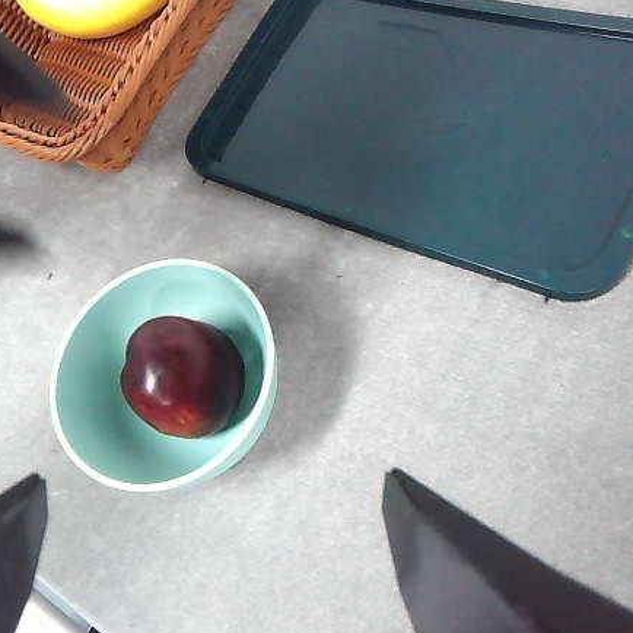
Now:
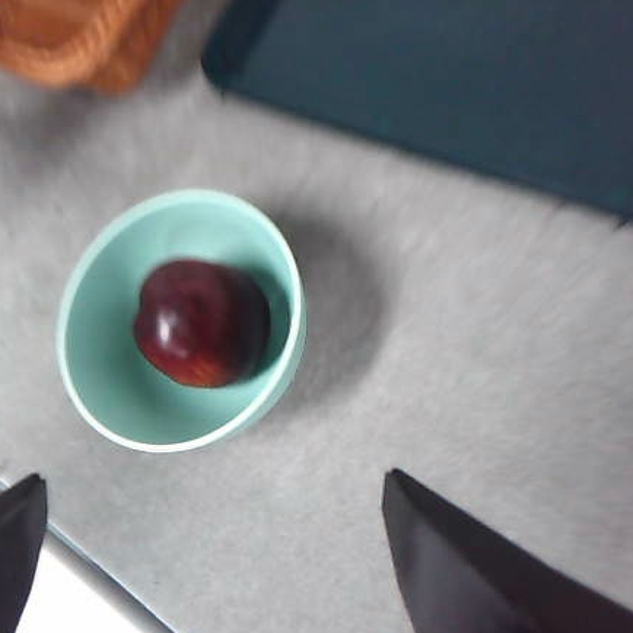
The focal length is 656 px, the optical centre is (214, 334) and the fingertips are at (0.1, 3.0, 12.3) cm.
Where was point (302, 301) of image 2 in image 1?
[275, 356]
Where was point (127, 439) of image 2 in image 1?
[111, 479]
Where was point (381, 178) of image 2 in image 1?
[343, 255]
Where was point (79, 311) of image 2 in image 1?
[69, 364]
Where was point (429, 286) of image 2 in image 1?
[385, 349]
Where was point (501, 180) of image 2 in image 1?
[445, 260]
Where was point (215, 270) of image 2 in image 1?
[197, 327]
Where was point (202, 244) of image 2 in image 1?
[185, 304]
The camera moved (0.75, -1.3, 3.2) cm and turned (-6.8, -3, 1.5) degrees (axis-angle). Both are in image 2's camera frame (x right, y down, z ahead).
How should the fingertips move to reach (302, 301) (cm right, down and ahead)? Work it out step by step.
Same point in image 1: (275, 356)
Lens distortion: small
With the camera's turn undone = (275, 356) rotated by (6.8, 3, -1.5) degrees = (310, 276)
Shift in y = 276 − 301 = -25 px
Pixels from centre = 276 − 334 = -58 px
Depth = (focal length × move down − pixels from centre × move ahead) / shift = (656 × (-1.3) − (-58) × 3.2) / (-25) = (-852.8 − (-185.6)) / (-25) = -667.2 / (-25) = 26.7 cm
Right of the camera = (x − centre x) × depth / focal length = (302 − 214) × 26.7 / 656 = 3.6 cm
Down from the camera = (y − centre y) × depth / focal length = (301 − 334) × 26.7 / 656 = -1.3 cm
From the fingertips = (right, down, depth) − fingertips = (3.6, -1.3, 26.7) − (0.1, 3.0, 12.3) = (3.5, -4.3, 14.4) cm
If I closed now, would that point be between the fingertips? no
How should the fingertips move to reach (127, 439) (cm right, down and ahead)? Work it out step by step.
Same point in image 1: (111, 479)
Lens distortion: small
With the camera's turn undone = (111, 479) rotated by (6.8, 3, -1.5) degrees = (150, 400)
Shift in y = 400 − 439 = -39 px
Pixels from centre = 400 − 334 = 66 px
Depth = (focal length × move down − pixels from centre × move ahead) / shift = (656 × (-1.3) − 66 × 3.2) / (-39) = (-852.8 − 211.2) / (-39) = -1064 / (-39) = 27.3 cm
Right of the camera = (x − centre x) × depth / focal length = (127 − 214) × 27.3 / 656 = -3.6 cm
Down from the camera = (y − centre y) × depth / focal length = (439 − 334) × 27.3 / 656 = 4.4 cm
From the fingertips = (right, down, depth) − fingertips = (-3.6, 4.4, 27.3) − (0.1, 3.0, 12.3) = (-3.7, 1.4, 15.0) cm
If I closed now, would that point be between the fingertips? no
